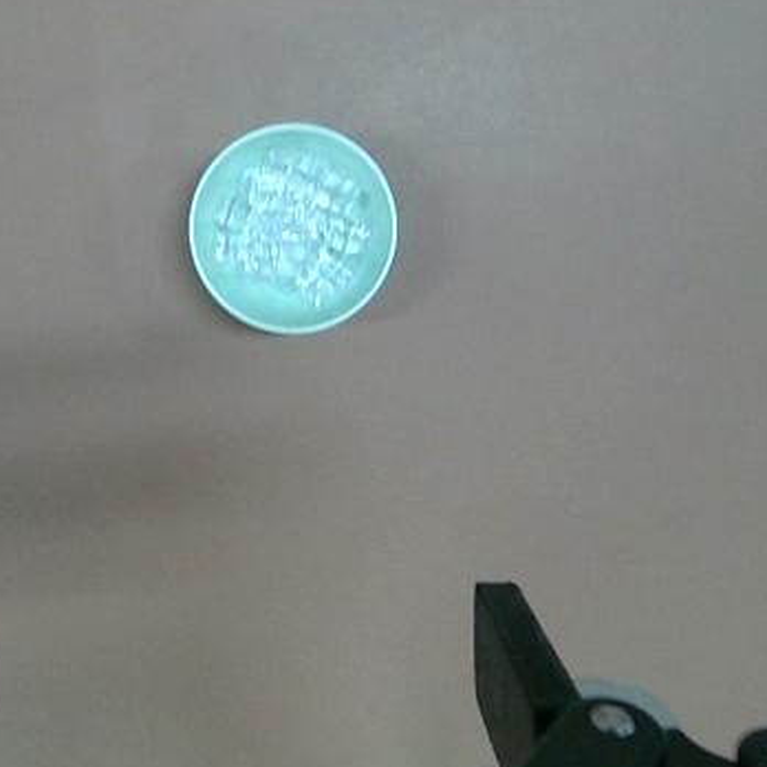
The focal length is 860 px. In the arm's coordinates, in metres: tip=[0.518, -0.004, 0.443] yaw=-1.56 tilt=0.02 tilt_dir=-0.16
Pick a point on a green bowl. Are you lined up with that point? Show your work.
Green bowl: at (245, 294)
Spot straight below the gripper: (262, 326)
Gap right in the image ≈ -0.012 m
Gap up in the image ≈ 0.019 m
Image right, in the arm's axes = (cos(yaw), sin(yaw)) = (cos(-1.56), sin(-1.56)) = (0.011, -1.000)
Image up, in the arm's axes = (-sin(yaw), cos(yaw)) = (1.000, 0.011)
Move = gap right × image right + gap up × image up = -0.012 × (0.011, -1.000) + 0.019 × (1.000, 0.011) = (0.019, 0.012) m
New position = tip + move = (0.518, -0.004) + (0.019, 0.012) = (0.537, 0.008) m
Distance to move = √(0.019² + 0.012²) = 0.022 m
Lined up (within 0.02 m)? 0.022 ≥ 0.02, so no
